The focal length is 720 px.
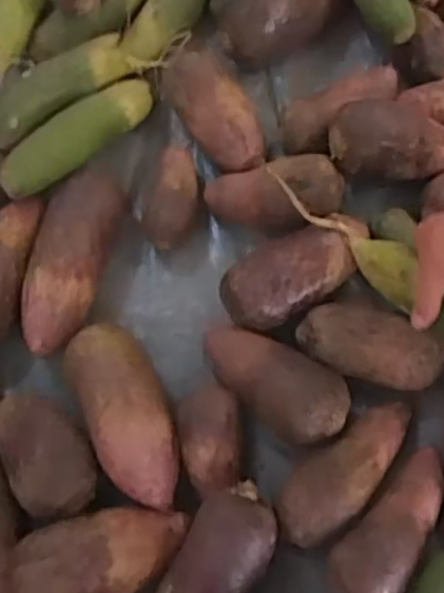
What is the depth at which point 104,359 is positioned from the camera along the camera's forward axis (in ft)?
2.10

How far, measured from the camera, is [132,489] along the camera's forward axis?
0.61 m

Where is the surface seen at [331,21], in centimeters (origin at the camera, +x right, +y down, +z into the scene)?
(12.5, -31.3, 81.0)

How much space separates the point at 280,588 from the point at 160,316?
0.28 metres

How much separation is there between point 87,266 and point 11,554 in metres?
0.26

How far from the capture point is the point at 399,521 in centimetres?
58.4

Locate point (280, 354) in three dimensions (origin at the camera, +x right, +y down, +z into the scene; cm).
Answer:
(5.3, 5.1, 64.4)

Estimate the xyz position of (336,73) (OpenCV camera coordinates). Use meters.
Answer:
(0.135, -0.260, 0.832)

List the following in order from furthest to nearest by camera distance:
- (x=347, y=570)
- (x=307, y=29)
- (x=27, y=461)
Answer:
(x=307, y=29) → (x=27, y=461) → (x=347, y=570)

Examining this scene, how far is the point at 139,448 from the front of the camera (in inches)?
24.08

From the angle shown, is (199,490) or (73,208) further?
(73,208)

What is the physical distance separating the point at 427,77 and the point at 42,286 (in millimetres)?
456

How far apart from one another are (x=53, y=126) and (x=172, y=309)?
21.0cm

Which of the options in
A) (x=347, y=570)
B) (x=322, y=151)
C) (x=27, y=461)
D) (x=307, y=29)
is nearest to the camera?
(x=347, y=570)

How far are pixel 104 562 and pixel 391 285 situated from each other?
12.85 inches

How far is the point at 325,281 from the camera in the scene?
2.178ft

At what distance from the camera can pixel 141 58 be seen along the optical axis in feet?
2.61

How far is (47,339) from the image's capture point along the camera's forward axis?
0.68 meters

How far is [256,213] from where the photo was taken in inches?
28.12

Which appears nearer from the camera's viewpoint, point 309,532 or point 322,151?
point 309,532

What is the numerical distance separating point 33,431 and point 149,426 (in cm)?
10.3

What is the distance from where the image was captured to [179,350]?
0.73m

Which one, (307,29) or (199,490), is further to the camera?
(307,29)
